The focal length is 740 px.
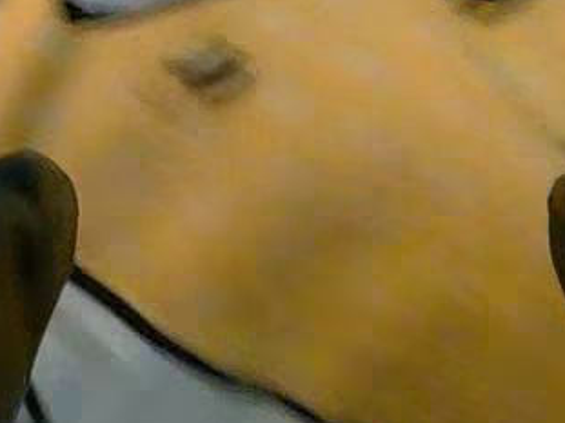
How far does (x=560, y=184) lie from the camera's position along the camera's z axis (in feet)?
0.341

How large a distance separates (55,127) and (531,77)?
194mm

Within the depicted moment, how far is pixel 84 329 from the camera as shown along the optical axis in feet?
0.788

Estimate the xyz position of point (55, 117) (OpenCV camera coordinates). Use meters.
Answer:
(-0.071, -0.029, 0.228)

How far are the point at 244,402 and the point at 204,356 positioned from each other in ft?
0.071

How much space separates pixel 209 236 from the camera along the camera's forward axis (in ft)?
0.775

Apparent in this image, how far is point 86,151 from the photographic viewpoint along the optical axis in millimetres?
230

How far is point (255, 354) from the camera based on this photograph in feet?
0.813

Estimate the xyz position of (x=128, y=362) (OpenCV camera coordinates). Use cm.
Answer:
(-5.0, 4.8, 24.5)

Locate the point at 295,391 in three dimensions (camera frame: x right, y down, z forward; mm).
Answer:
(4, 59, 254)

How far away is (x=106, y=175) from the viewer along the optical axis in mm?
232

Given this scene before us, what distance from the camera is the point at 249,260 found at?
23.8cm

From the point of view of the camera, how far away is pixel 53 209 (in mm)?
97

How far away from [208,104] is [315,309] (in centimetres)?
7.4

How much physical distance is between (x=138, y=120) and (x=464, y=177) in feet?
0.346

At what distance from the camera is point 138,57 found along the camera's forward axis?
0.760 feet

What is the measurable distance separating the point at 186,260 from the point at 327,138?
5.9cm
